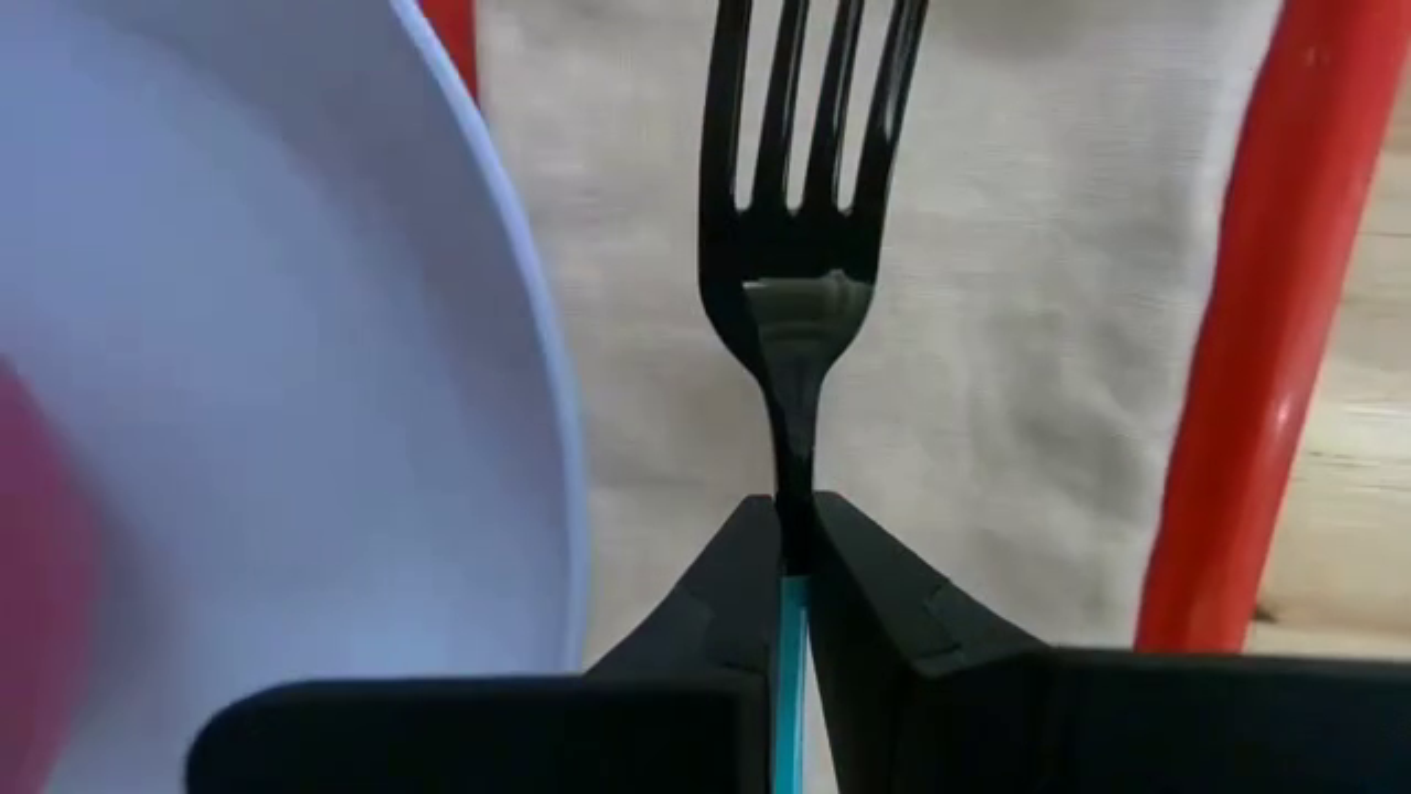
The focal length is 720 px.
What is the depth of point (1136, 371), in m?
0.12
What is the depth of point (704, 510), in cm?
13.3
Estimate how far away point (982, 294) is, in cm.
12.2
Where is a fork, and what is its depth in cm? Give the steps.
Position in the image: (785, 254)
Opposite edges: (700, 259), (871, 290)
Span in pixels = sqrt((871 - 700)^2 + (290 - 259)^2) = 174 px
Real span ≈ 2.4 cm
Distance from the camera = focal length * real span / span in pixels = 720 * 2.4 / 174 = 9.9 cm
